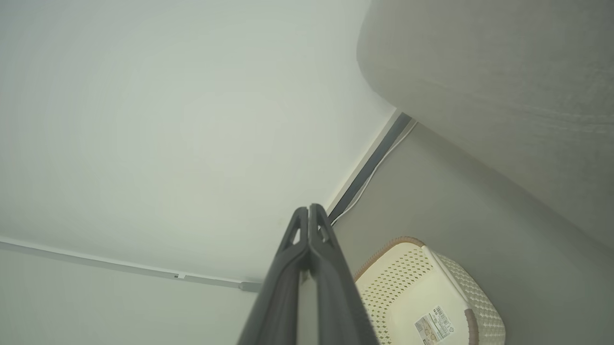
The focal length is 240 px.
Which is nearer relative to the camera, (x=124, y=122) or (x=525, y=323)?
(x=525, y=323)

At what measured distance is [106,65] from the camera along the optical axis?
557 mm

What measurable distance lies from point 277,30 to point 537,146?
60.6 cm

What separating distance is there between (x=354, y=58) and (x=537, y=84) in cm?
58.3

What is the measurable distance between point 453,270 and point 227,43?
0.705 meters

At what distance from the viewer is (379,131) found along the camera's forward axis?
2.634ft

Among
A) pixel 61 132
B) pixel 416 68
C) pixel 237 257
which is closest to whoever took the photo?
pixel 416 68

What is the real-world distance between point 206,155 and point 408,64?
2.043 ft

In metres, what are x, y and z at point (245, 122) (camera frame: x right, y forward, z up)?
(-0.172, 0.701, 0.199)

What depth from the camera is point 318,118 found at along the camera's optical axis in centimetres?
73.6

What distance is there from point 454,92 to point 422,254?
379 mm

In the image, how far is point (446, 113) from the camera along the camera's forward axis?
0.248m

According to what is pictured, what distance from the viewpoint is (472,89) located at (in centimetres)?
20.3

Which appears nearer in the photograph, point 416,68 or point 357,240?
point 416,68

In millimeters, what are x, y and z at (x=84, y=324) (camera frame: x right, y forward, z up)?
(-685, 700, -424)

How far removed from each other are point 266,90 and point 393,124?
0.431 metres

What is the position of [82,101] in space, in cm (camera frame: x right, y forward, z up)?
(-57.2, 59.1, 22.7)

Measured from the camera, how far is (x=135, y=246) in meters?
0.882

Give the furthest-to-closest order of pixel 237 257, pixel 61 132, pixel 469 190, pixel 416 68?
pixel 237 257 → pixel 61 132 → pixel 469 190 → pixel 416 68

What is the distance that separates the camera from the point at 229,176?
793 millimetres

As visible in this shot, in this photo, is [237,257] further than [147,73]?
Yes

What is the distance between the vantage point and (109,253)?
0.876 meters

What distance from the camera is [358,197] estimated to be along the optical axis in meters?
0.911
